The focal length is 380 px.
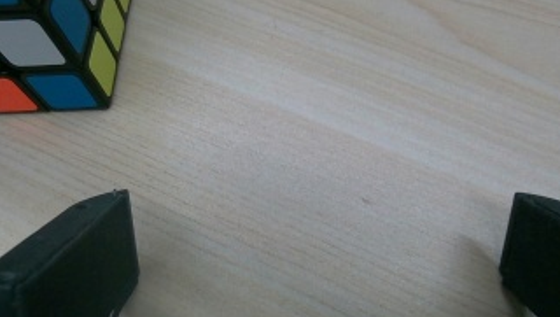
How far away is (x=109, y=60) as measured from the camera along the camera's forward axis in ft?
0.39

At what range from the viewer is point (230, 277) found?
95 mm

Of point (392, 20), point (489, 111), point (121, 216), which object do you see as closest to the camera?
point (121, 216)

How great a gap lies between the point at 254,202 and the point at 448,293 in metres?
0.06

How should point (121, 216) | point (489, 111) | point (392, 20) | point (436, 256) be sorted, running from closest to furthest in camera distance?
point (121, 216)
point (436, 256)
point (489, 111)
point (392, 20)

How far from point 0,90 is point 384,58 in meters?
0.12

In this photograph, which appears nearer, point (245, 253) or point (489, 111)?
point (245, 253)

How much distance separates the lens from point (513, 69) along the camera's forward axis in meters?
0.13

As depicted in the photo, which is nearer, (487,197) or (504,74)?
(487,197)

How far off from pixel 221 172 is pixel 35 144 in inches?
2.26

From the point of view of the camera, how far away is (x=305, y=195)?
10.6 cm

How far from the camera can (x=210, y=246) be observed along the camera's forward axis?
0.10 m

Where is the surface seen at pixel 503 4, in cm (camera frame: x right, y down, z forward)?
(8.4, -5.8, 14.4)

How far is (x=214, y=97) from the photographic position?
0.12m

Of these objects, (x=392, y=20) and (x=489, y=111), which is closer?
(x=489, y=111)

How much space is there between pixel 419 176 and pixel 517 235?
3.4cm

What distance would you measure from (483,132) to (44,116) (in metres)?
0.14

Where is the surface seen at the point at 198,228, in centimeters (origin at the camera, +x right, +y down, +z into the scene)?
(-2.2, 1.9, 10.1)

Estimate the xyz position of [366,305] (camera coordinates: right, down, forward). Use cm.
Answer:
(2.1, 3.6, 9.1)

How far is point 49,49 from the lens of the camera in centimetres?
9.7

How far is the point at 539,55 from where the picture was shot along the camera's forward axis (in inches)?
5.18

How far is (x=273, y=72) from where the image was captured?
0.13 m
